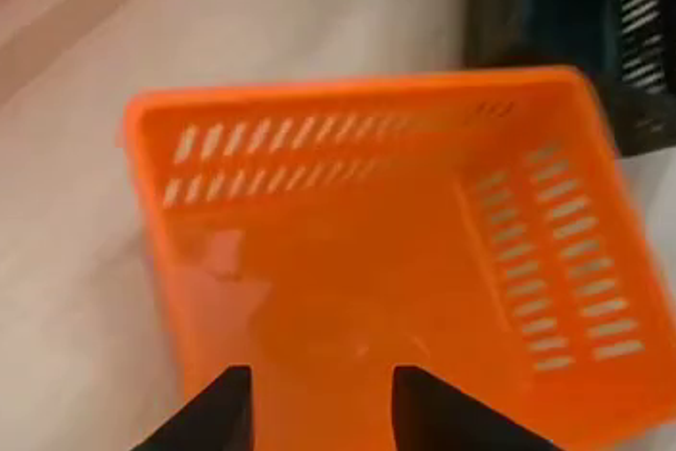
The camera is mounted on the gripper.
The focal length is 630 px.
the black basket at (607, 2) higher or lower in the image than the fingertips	higher
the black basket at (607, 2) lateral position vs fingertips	0.16 meters to the right
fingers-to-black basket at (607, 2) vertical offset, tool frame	0.08 meters up
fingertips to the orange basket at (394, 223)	0.13 meters
